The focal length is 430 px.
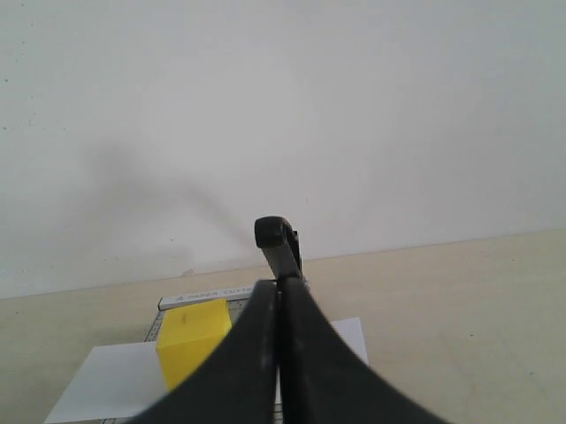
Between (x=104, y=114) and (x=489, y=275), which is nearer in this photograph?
(x=489, y=275)

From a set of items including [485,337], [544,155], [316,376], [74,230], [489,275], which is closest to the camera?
[316,376]

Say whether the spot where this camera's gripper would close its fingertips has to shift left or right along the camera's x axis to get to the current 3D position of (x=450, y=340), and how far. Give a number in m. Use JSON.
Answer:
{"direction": "right", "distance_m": 0.179}

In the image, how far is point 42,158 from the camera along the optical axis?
0.657 metres

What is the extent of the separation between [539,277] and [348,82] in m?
0.346

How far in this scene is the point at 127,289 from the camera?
27.66 inches

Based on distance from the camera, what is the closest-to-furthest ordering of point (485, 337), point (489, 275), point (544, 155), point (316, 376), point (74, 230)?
point (316, 376) < point (485, 337) < point (489, 275) < point (544, 155) < point (74, 230)

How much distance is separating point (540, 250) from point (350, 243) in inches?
10.17

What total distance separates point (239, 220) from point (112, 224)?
20.0 centimetres

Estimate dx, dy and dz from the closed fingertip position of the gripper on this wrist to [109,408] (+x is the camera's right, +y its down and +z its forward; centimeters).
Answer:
(-15.6, 16.4, 27.9)

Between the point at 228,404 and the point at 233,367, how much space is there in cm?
1.1

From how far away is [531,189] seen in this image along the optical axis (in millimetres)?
632

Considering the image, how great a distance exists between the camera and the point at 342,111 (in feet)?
1.995

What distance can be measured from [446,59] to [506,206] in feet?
0.768

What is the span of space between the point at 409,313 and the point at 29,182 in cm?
58.0

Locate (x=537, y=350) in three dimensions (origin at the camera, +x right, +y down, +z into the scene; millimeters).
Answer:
(249, 153, 428)

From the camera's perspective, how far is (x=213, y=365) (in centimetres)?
7.6

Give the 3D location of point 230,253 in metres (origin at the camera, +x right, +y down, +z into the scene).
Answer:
(-0.082, 0.097, 0.696)

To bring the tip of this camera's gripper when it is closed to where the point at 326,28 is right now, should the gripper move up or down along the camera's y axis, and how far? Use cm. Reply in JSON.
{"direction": "up", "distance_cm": 24.8}

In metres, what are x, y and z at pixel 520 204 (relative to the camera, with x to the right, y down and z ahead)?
(0.348, 0.016, 0.640)

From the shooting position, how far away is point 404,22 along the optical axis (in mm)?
565

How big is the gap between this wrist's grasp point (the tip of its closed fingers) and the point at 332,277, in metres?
0.518

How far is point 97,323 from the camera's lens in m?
0.616

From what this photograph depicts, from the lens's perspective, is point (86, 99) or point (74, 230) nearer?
point (86, 99)

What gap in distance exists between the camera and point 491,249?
627 millimetres

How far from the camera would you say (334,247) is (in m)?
0.681
